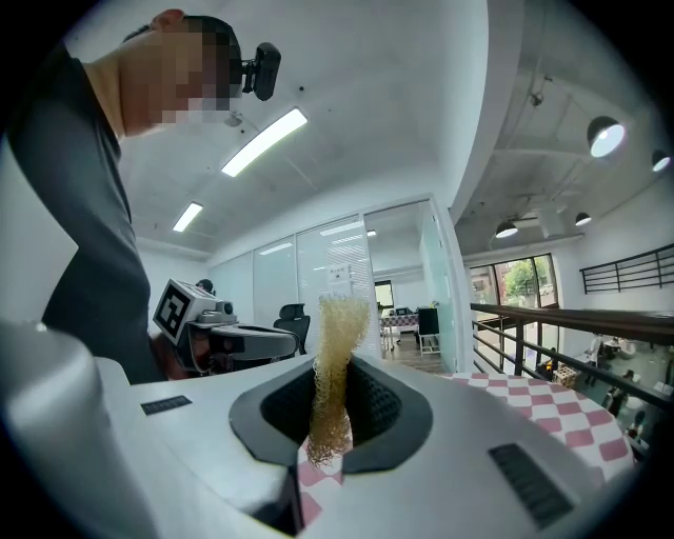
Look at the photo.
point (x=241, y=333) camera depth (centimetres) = 15.1
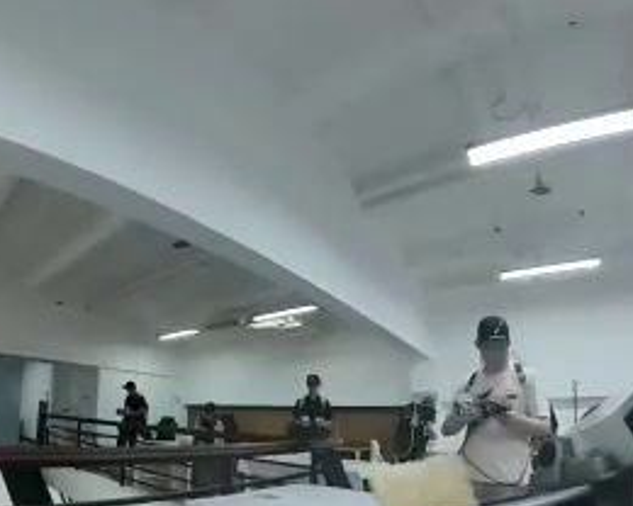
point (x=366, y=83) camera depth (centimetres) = 298.8
